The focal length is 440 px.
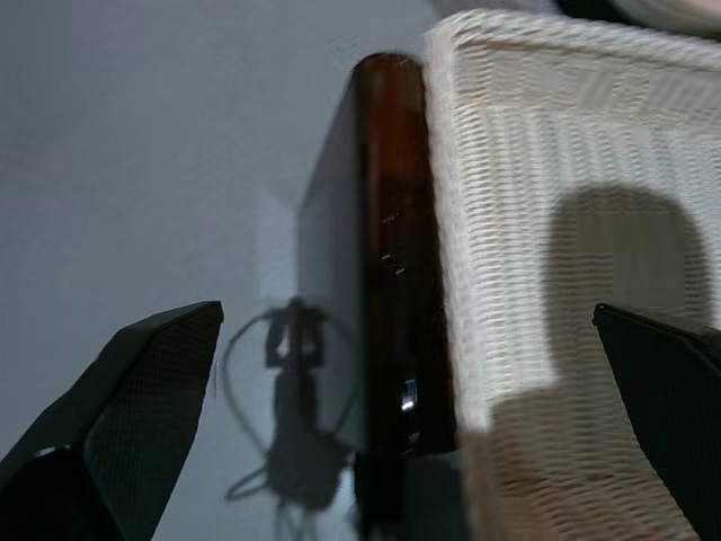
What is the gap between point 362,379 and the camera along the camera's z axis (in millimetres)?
291

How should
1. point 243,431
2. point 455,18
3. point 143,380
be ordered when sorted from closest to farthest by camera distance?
point 143,380 < point 455,18 < point 243,431

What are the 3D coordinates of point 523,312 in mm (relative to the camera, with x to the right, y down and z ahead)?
(111, 26, 297)

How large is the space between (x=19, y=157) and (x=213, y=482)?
53.0 cm

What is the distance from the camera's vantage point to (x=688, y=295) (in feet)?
1.080

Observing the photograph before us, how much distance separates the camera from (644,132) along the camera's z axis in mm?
345

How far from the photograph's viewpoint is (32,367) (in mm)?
573

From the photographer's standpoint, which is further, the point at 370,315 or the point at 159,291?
the point at 159,291

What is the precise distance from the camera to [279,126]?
65.8cm

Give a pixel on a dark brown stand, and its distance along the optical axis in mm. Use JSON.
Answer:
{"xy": [390, 224], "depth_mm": 283}

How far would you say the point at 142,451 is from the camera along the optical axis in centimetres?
7.4

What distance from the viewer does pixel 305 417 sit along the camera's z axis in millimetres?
593

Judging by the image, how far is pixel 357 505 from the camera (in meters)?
0.575

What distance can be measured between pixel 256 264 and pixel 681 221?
482mm

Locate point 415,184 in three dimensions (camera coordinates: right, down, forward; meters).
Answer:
(0.036, -0.057, 0.279)

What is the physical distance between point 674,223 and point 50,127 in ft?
2.530

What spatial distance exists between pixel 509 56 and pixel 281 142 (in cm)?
43.0

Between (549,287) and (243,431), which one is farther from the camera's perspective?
(243,431)
